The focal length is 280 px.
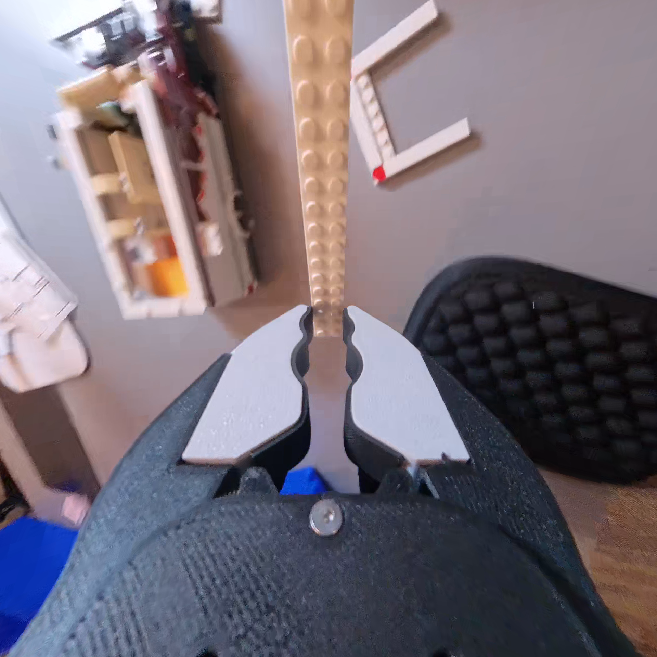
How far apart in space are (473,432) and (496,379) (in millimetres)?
134

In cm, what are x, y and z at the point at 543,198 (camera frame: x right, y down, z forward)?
(12.4, -7.5, 15.9)

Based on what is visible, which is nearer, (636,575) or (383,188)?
(383,188)

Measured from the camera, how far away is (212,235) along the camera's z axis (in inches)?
6.77

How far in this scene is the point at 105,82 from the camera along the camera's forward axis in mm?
131

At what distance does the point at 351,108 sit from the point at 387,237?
0.078m

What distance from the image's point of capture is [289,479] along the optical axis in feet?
0.890

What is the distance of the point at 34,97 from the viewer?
22.1cm

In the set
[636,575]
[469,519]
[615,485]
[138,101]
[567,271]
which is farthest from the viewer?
[636,575]

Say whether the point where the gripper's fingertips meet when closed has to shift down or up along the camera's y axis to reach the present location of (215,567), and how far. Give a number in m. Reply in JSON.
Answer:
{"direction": "down", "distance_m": 0.047}

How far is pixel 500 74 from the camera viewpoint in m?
0.147

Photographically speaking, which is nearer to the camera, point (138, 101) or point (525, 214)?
point (138, 101)

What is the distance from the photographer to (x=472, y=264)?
16.8cm

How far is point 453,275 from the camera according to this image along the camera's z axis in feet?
0.565

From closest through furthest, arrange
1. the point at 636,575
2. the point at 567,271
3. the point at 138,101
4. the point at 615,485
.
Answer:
the point at 138,101
the point at 567,271
the point at 615,485
the point at 636,575

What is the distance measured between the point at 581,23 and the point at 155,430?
0.249 m

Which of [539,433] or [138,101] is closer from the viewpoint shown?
[138,101]

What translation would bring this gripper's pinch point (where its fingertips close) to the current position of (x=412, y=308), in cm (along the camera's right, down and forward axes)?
(6.1, -0.6, 5.5)

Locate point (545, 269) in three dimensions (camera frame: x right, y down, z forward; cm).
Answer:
(12.6, -3.4, 15.9)

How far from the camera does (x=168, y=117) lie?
0.465ft

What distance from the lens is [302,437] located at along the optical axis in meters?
0.074

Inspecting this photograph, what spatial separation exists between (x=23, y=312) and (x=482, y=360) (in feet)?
1.449

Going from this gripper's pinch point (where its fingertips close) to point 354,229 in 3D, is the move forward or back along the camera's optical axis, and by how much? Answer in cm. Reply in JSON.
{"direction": "forward", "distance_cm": 4.8}

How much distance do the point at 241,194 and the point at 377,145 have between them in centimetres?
10.1

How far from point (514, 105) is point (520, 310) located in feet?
0.367

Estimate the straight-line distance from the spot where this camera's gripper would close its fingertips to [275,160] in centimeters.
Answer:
12.2

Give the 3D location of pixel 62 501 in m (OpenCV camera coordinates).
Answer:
(-0.418, 0.271, 0.433)
